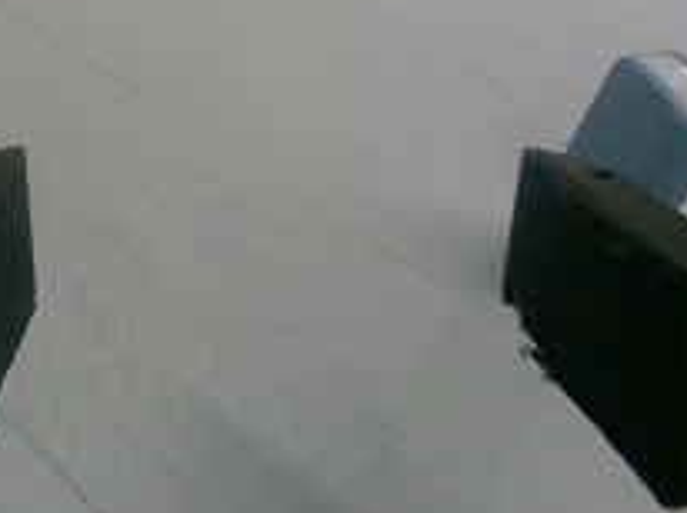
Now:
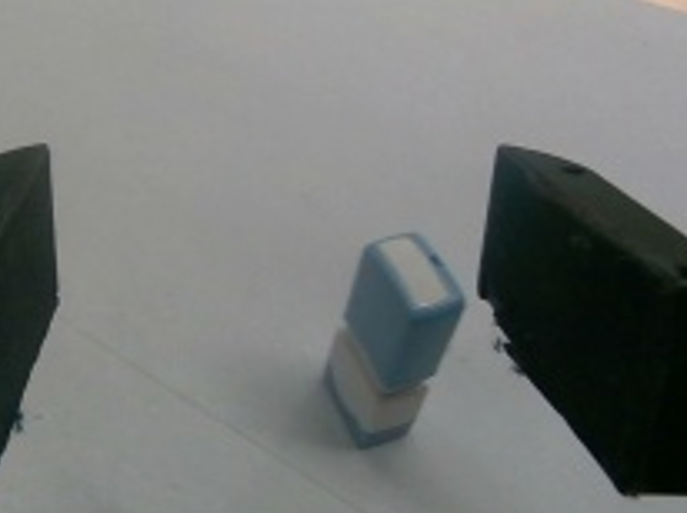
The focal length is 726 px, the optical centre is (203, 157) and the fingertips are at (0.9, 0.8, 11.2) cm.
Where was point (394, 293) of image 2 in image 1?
[657, 102]
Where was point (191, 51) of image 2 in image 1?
out of view
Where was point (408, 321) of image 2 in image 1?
[674, 131]
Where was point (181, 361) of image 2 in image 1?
[360, 203]
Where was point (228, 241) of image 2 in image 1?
[402, 103]
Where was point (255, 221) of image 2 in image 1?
[429, 88]
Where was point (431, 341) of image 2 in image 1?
out of view
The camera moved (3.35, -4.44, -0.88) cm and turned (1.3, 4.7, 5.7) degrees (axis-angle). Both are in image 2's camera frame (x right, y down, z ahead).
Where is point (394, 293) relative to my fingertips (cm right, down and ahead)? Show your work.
Same point in image 1: (657, 102)
Lens distortion: small
Without the rotation = (657, 102) rotated by (-1.3, -4.7, -5.7) degrees = (571, 81)
Shift in y = 81 - 293 = -212 px
Pixels from centre = 81 - 157 = -76 px
Depth = (focal length × move down - pixels from centre × move ahead) / shift = (726 × (-4.44) - (-76) × (-0.88)) / (-212) = (-3223.44 - 66.88) / (-212) = -3290.32 / (-212) = 15.5 cm
Right of the camera = (x - centre x) × depth / focal length = (394 - 203) × 15.5 / 726 = 4.1 cm
Down from the camera = (y - centre y) × depth / focal length = (293 - 157) × 15.5 / 726 = 2.9 cm
Offset = (right, down, depth) - fingertips = (4.1, 2.9, 15.5) - (0.9, 0.8, 11.2) = (3.2, 2.1, 4.3) cm
Between the fingers? no
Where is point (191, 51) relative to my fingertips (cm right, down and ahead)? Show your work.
Same point in image 1: out of view, so can't triangulate
Estimated depth ≈ 31.3 cm
Right of the camera = (x - centre x) × depth / focal length = (191 - 203) × 31.3 / 726 = -0.5 cm
Down from the camera = (y - centre y) × depth / focal length = (51 - 157) × 31.3 / 726 = -4.6 cm
Offset = (right, down, depth) - fingertips = (-0.5, -4.6, 31.3) - (0.9, 0.8, 11.2) = (-1.4, -5.4, 20.1) cm
Between the fingers? no
